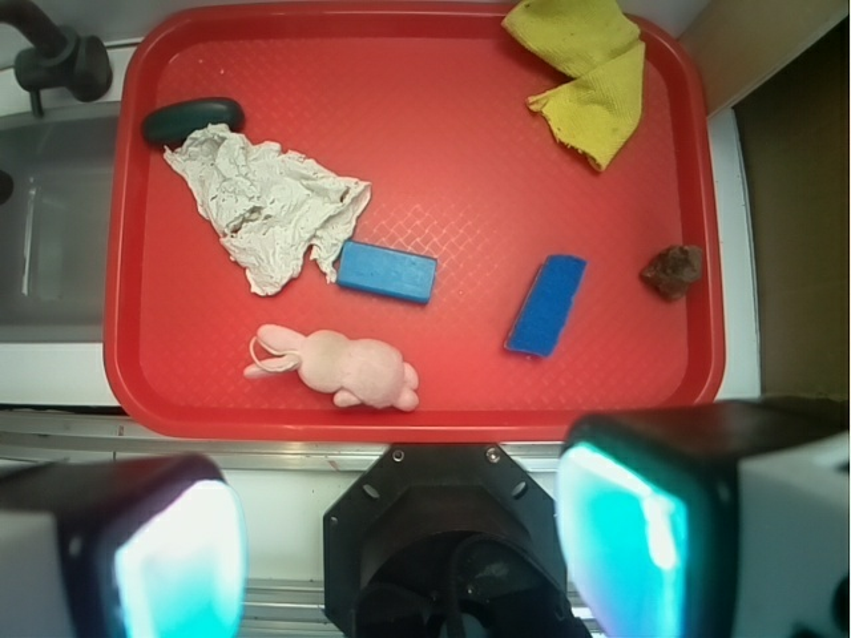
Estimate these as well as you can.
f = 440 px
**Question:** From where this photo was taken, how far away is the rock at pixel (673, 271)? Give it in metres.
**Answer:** 0.273 m

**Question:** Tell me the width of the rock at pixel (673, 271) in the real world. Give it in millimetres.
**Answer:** 38 mm

